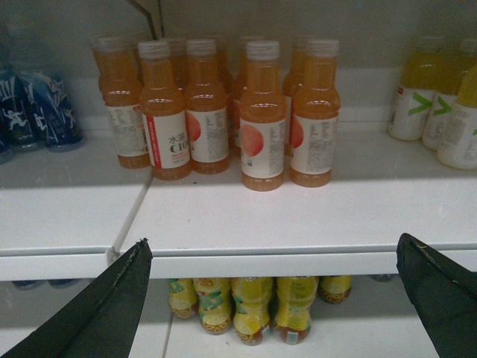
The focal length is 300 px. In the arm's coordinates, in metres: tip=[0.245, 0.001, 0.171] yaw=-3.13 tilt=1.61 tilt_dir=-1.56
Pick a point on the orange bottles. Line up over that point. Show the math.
Orange bottles: pixel (261, 119)
Spot straight below the gripper: below the image
Offset right in the image ~ 0.015 m
Offset up in the image ~ 0.299 m
Image right, in the arm's axes = (cos(yaw), sin(yaw)) = (cos(-3.13), sin(-3.13)) = (-1.000, -0.012)
Image up, in the arm's axes = (-sin(yaw), cos(yaw)) = (0.012, -1.000)
Move = offset right * image right + offset up * image up = 0.015 * (-1.000, -0.012) + 0.299 * (0.012, -1.000) = (-0.011, -0.299) m
Goal = tip + move = (0.245, 0.001) + (-0.011, -0.299) = (0.234, -0.298) m
Length of the move = sqrt((-0.011)**2 + (-0.299)**2) = 0.299 m
Lined up already (within 0.02 m)? 0.299 >= 0.02, so no
